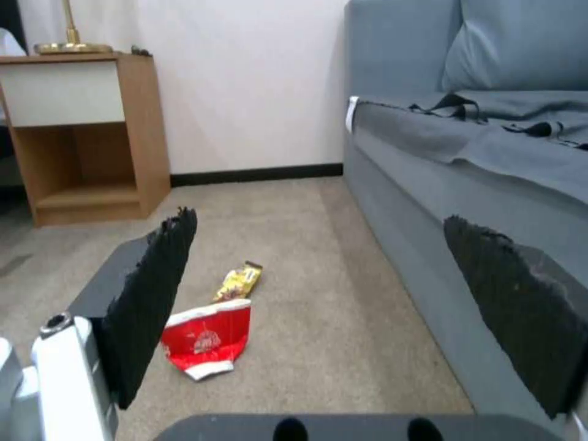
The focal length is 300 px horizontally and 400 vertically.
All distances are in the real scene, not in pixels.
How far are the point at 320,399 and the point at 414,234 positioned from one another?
303 millimetres

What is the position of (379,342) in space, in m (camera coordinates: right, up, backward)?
(0.166, -0.177, -0.587)

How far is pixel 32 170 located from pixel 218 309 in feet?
3.310

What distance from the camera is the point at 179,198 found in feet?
4.282

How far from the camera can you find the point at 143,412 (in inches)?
19.11

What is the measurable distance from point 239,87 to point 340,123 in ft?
1.568

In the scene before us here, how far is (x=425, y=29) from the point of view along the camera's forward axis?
114.2cm

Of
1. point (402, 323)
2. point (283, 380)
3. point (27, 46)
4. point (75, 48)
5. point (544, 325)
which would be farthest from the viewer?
point (27, 46)

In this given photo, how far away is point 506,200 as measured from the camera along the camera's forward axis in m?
0.329

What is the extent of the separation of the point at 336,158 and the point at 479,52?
25.33 inches

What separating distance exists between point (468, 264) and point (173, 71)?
4.695 feet

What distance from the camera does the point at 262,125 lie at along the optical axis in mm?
1384

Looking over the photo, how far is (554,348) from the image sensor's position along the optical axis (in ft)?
0.247

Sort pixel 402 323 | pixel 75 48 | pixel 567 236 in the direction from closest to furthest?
pixel 567 236
pixel 402 323
pixel 75 48

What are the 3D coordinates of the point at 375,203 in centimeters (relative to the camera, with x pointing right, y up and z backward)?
(23.9, 4.4, -88.3)

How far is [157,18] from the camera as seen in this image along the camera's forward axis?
124.8 centimetres

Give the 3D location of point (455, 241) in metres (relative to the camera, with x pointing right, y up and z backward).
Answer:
(0.063, -0.005, -0.117)

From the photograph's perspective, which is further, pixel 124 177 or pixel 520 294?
pixel 124 177

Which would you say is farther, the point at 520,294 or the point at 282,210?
the point at 282,210

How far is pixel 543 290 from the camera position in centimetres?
7.8

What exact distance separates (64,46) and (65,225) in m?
0.472

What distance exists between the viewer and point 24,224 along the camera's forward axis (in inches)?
44.52
